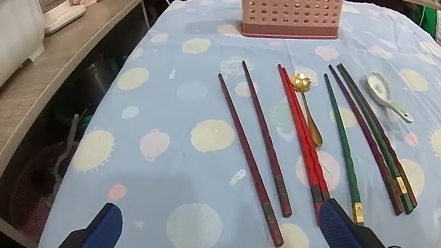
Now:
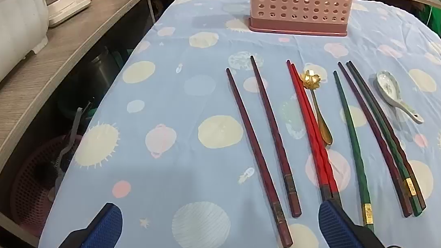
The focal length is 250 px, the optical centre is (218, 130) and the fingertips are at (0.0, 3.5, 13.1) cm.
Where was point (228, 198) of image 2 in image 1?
[220, 199]
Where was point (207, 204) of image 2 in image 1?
[200, 206]
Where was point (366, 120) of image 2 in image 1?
[356, 121]
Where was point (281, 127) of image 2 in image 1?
[272, 130]
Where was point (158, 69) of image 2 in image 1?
[152, 76]
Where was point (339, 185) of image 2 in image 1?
[329, 185]
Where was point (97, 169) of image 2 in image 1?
[94, 174]
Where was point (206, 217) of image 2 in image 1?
[199, 217]
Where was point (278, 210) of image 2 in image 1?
[269, 210]
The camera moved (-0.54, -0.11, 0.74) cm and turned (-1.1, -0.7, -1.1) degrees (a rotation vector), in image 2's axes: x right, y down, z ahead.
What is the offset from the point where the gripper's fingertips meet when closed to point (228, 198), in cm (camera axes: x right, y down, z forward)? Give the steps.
In image 1: (220, 199)
Lens distortion: small
With the camera's turn undone = (220, 199) rotated by (1.1, 0.7, 1.1) degrees = (222, 194)
Disparity in x = 222 - 228 = -6 px, too small to triangulate
Depth by eye: about 21.2 cm
Right of the camera = (x - centre x) * depth / focal length = (228 - 218) * 21.2 / 250 = 0.8 cm
Down from the camera = (y - centre y) * depth / focal length = (198 - 130) * 21.2 / 250 = 5.8 cm
Offset = (right, down, depth) - fingertips = (0.8, 5.8, 21.2) - (0.0, 3.5, 13.1) = (0.8, 2.3, 8.1) cm
Would closing now pinch that exact spot? no
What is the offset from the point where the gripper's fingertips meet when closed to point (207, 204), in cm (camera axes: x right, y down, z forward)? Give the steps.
In image 1: (200, 206)
Lens distortion: small
With the camera's turn undone = (200, 206) rotated by (1.1, 0.7, 1.1) degrees = (202, 200)
Disparity in x = 202 - 207 = -5 px, too small to triangulate
Depth by eye: about 20.9 cm
Right of the camera: about -0.9 cm
Down from the camera: about 6.4 cm
Offset = (right, down, depth) - fingertips = (-0.9, 6.4, 20.9) - (0.0, 3.5, 13.1) = (-0.9, 2.9, 7.8) cm
Would closing now pinch that exact spot? no
